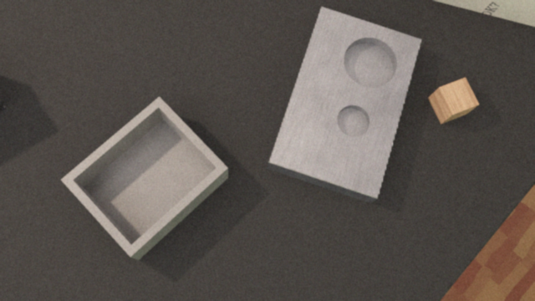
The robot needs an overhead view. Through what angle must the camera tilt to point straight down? 15°.
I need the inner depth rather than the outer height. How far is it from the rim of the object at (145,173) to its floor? 2.6 centimeters.
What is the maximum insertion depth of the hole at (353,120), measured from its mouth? 0.7 centimeters.
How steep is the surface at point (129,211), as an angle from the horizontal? 0°.
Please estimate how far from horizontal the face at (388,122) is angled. 0°.
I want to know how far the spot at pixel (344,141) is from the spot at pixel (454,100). 8.3 centimeters.
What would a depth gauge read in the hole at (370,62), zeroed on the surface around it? 1.0 centimeters.
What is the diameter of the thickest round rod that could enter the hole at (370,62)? 3.8 centimeters.
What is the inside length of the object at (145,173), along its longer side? 7.0 centimeters.
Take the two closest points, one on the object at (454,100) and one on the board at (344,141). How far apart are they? 2.0 centimeters.
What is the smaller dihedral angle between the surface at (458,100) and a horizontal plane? 0°.
